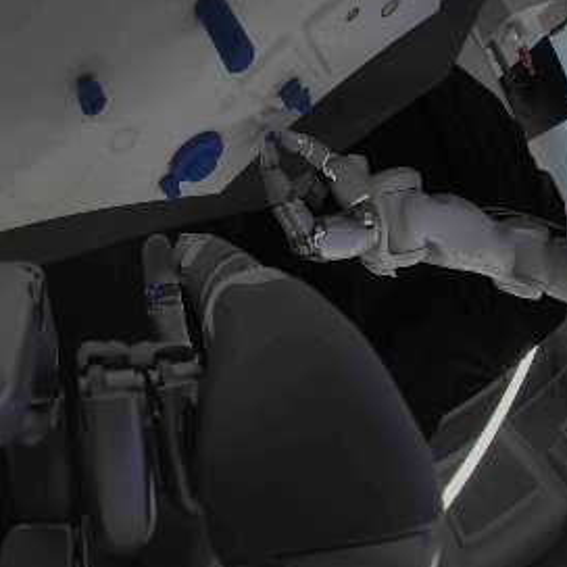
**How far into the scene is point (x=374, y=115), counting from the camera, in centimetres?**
59.6cm

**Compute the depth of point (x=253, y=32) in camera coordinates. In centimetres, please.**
17.6cm

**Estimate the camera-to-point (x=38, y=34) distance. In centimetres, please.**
6.8cm

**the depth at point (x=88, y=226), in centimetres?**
25.4cm

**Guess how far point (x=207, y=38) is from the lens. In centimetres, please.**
13.9cm

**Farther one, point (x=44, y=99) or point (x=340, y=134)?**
point (x=340, y=134)

